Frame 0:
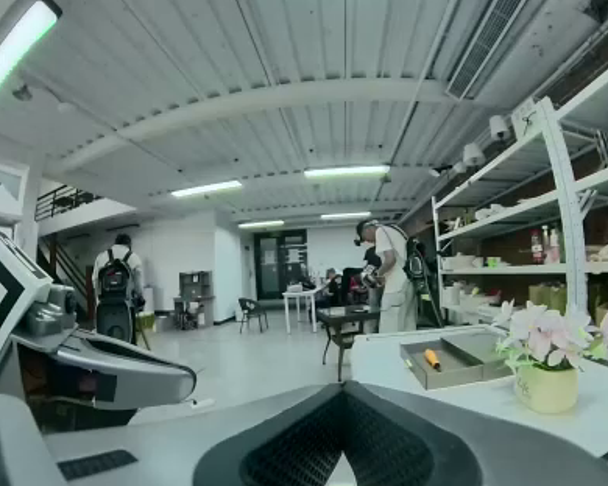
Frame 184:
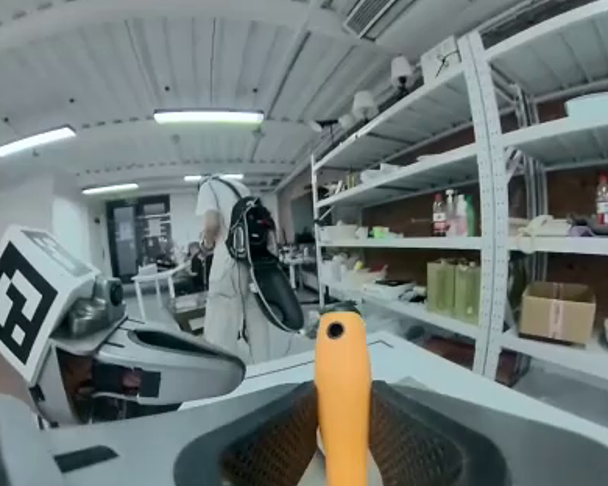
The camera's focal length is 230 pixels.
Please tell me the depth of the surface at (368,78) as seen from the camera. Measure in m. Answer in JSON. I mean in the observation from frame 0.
{"result_m": 2.0}
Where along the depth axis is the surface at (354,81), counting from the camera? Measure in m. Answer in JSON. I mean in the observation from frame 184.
{"result_m": 2.5}
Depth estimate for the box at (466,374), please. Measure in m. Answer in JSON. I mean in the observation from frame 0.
{"result_m": 0.4}
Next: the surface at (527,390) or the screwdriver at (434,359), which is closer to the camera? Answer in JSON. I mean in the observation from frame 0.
{"result": "surface at (527,390)"}
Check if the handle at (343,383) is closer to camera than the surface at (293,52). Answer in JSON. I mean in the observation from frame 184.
{"result": true}
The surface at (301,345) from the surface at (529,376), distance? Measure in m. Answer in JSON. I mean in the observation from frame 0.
{"result_m": 3.4}
